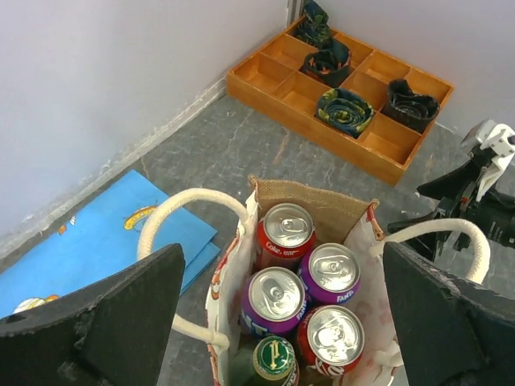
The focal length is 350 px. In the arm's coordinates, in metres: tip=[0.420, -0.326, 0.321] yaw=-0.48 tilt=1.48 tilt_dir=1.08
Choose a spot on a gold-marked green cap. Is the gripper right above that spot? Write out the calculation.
Gold-marked green cap: at (274, 354)
Going straight down, the gripper lands at: (259, 366)
Offset right in the picture ~ 0.005 m
Offset up in the picture ~ -0.021 m, ignoring height (the point only appears above the landing spot because of the viewpoint)
Picture right, in the arm's axes = (cos(yaw), sin(yaw)) = (cos(-0.48), sin(-0.48)) = (0.887, -0.462)
Picture up, in the arm's axes = (-sin(yaw), cos(yaw)) = (0.462, 0.887)
Move = offset right * picture right + offset up * picture up = 0.005 * (0.887, -0.462) + (-0.021) * (0.462, 0.887) = (-0.005, -0.021) m
Target = tip + move = (0.420, -0.326) + (-0.005, -0.021) = (0.415, -0.347) m
Length of the move = sqrt((-0.005)**2 + (-0.021)**2) = 0.022 m
Lined up (within 0.02 m)? 0.022 >= 0.02, so no
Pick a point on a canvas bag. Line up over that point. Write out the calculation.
Canvas bag: at (345, 219)
Going straight down, the gripper lands at: (259, 366)
Offset right in the picture ~ 0.086 m
Offset up in the picture ~ 0.133 m
Picture right, in the arm's axes = (cos(yaw), sin(yaw)) = (cos(-0.48), sin(-0.48)) = (0.887, -0.462)
Picture up, in the arm's axes = (-sin(yaw), cos(yaw)) = (0.462, 0.887)
Move = offset right * picture right + offset up * picture up = 0.086 * (0.887, -0.462) + 0.133 * (0.462, 0.887) = (0.138, 0.078) m
Target = tip + move = (0.420, -0.326) + (0.138, 0.078) = (0.558, -0.248) m
Length of the move = sqrt(0.138**2 + 0.078**2) = 0.159 m
Lined up before the move (within 0.02 m)? 0.159 >= 0.02, so no
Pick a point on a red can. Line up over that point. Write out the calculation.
Red can: at (286, 230)
Going straight down, the gripper lands at: (259, 366)
Offset right in the picture ~ 0.020 m
Offset up in the picture ~ 0.117 m
Picture right, in the arm's axes = (cos(yaw), sin(yaw)) = (cos(-0.48), sin(-0.48)) = (0.887, -0.462)
Picture up, in the arm's axes = (-sin(yaw), cos(yaw)) = (0.462, 0.887)
Move = offset right * picture right + offset up * picture up = 0.020 * (0.887, -0.462) + 0.117 * (0.462, 0.887) = (0.072, 0.095) m
Target = tip + move = (0.420, -0.326) + (0.072, 0.095) = (0.492, -0.231) m
Length of the move = sqrt(0.072**2 + 0.095**2) = 0.119 m
Lined up before the move (within 0.02 m)? 0.119 >= 0.02, so no
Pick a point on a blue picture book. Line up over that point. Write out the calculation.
Blue picture book: at (92, 248)
Going straight down, the gripper lands at: (259, 366)
Offset right in the picture ~ -0.220 m
Offset up in the picture ~ 0.134 m
Picture right, in the arm's axes = (cos(yaw), sin(yaw)) = (cos(-0.48), sin(-0.48)) = (0.887, -0.462)
Picture up, in the arm's axes = (-sin(yaw), cos(yaw)) = (0.462, 0.887)
Move = offset right * picture right + offset up * picture up = -0.220 * (0.887, -0.462) + 0.134 * (0.462, 0.887) = (-0.133, 0.220) m
Target = tip + move = (0.420, -0.326) + (-0.133, 0.220) = (0.287, -0.106) m
Length of the move = sqrt((-0.133)**2 + 0.220**2) = 0.257 m
Lined up before the move (within 0.02 m)? 0.257 >= 0.02, so no
